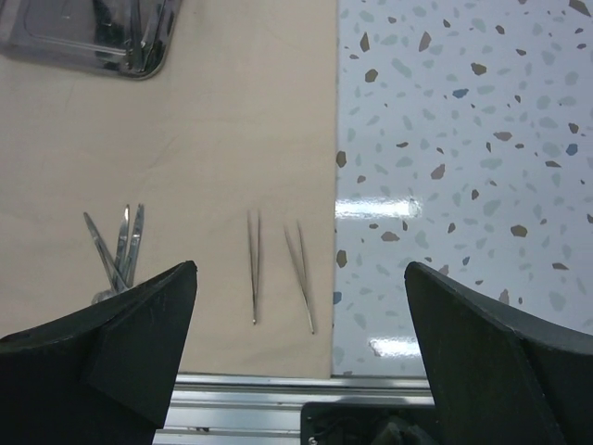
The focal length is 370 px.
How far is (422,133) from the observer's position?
438 mm

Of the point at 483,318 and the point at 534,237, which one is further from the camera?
the point at 534,237

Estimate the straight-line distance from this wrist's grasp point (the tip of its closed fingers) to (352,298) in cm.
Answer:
28.5

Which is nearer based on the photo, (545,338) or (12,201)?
(545,338)

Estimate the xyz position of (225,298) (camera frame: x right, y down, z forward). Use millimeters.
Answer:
(-91, 83, 426)

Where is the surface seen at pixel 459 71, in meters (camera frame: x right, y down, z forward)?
(0.191, -0.192, 0.444)

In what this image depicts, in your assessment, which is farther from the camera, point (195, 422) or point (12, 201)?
point (12, 201)

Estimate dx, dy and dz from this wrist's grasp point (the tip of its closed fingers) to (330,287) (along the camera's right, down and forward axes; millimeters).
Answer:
(32, 51, 272)

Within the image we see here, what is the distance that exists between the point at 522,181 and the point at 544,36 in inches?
7.28

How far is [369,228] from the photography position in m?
0.429

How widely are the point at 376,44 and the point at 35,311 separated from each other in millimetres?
532

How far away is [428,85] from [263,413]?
43.4 centimetres

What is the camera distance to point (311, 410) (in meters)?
0.406

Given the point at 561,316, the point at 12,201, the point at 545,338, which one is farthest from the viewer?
the point at 12,201

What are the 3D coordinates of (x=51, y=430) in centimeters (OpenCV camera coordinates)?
(-4.8, 3.8, 6.8)

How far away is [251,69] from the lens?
0.455 meters

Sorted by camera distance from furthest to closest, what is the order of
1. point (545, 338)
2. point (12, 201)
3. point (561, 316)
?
1. point (12, 201)
2. point (561, 316)
3. point (545, 338)

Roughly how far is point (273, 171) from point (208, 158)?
0.272 ft

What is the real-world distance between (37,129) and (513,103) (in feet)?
1.955

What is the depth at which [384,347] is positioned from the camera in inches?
16.27

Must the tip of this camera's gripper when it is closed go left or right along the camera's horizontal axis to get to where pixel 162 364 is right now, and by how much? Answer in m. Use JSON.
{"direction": "left", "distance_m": 0.043}

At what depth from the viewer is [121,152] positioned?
0.452 metres

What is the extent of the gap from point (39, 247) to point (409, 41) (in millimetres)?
525

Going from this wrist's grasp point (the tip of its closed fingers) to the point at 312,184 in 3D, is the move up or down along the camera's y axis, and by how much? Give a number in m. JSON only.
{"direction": "up", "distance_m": 0.069}

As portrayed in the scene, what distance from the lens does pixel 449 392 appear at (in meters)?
0.106

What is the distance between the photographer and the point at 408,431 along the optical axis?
37.3 cm

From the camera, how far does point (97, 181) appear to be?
449 millimetres
